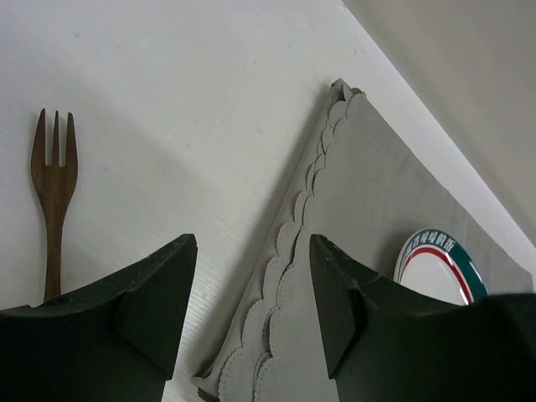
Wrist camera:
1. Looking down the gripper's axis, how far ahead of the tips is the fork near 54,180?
Roughly 4.9 centimetres
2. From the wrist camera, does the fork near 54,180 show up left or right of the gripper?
Left
